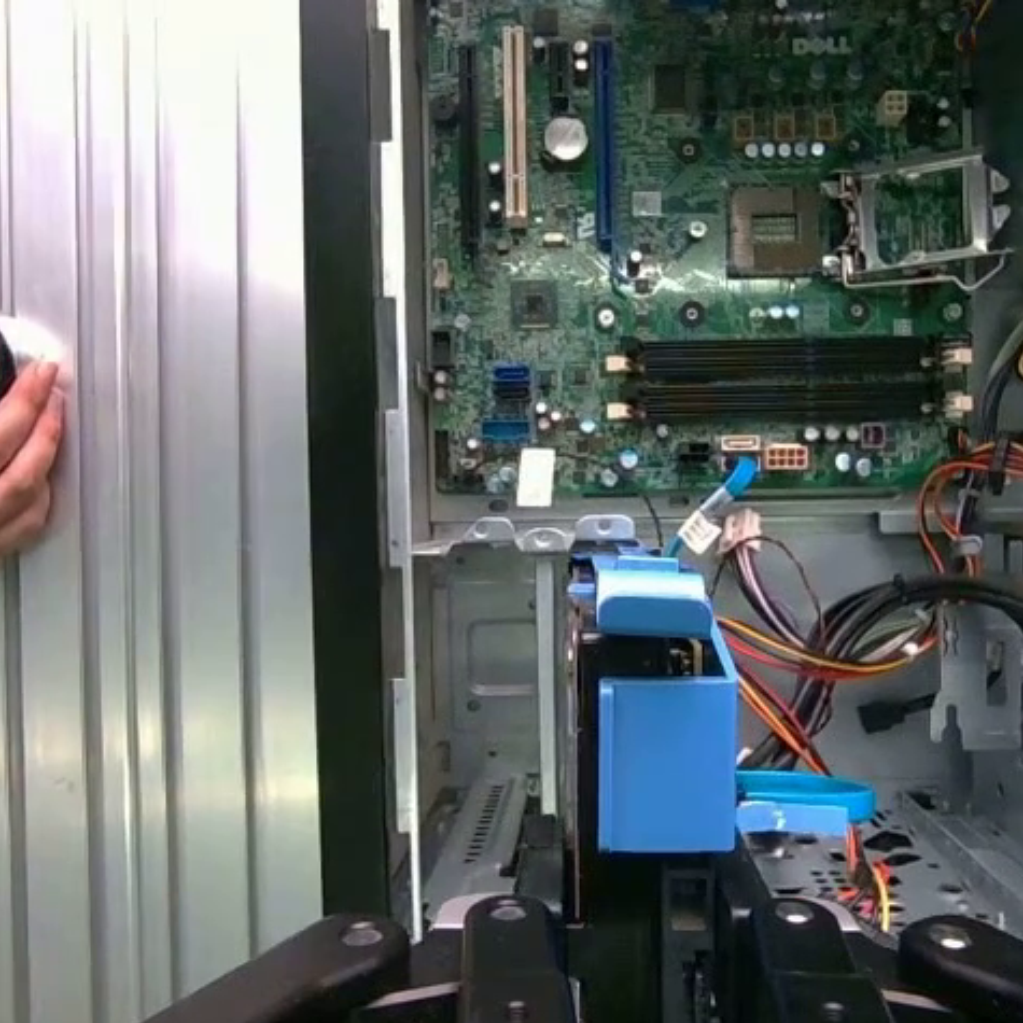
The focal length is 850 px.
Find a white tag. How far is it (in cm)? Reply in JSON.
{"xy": [539, 461], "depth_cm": 33.6}
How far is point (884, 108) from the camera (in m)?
0.374
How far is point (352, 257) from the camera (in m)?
0.235
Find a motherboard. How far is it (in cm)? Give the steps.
Location: (673, 291)
Opposite edges: (431, 247), (965, 247)
Apparent size = 965 - 431 = 534 px
True size ≈ 24.3 cm
Distance = focal length × true size / apparent size = 850 × 24.3 / 534 = 38.7 cm
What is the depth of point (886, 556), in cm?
40.3
